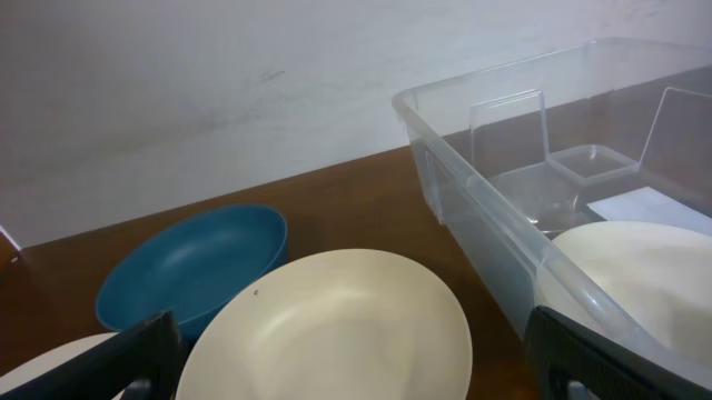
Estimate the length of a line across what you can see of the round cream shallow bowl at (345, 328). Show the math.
True span ≈ 19.5 cm
Opposite edges: (209, 324), (466, 324)
Apparent span = 466 - 209 = 257 px
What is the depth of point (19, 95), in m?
0.51
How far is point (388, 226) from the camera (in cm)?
43.8
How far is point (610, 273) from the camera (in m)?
0.26
